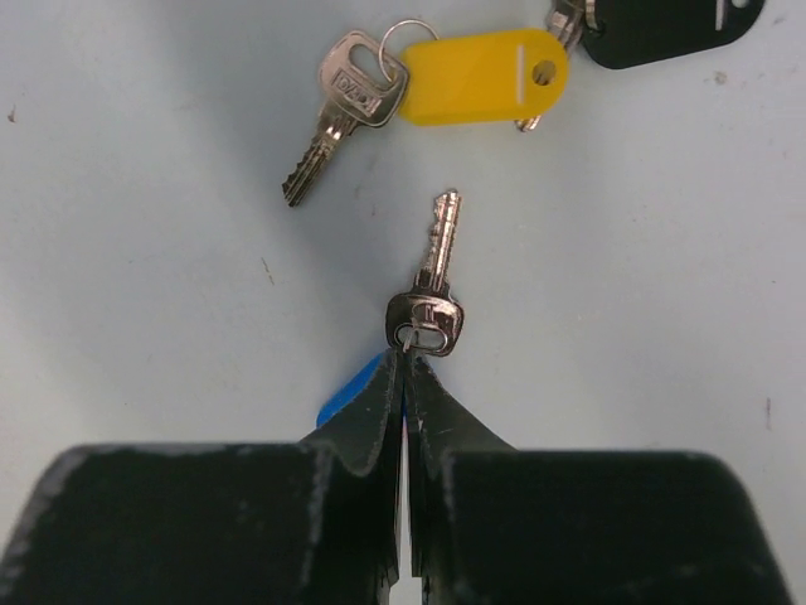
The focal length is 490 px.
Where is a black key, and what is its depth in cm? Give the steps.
Pixel: (639, 32)
Endpoints: (584, 34), (743, 34)
Size in the image = 743 − 584 = 159 px
Real size ≈ 4.4 cm
Distance from the camera = focal length × real size / size in the image = 490 × 4.4 / 159 = 13.6 cm
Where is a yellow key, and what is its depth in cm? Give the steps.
Pixel: (496, 76)
Endpoints: (409, 86), (568, 69)
Size in the image = √((568 − 409)² + (86 − 69)²) = 160 px
Real size ≈ 4.4 cm
Distance from the camera = focal length × real size / size in the image = 490 × 4.4 / 160 = 13.5 cm
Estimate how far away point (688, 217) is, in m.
0.152
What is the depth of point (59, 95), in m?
0.150
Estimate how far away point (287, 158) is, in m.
0.153
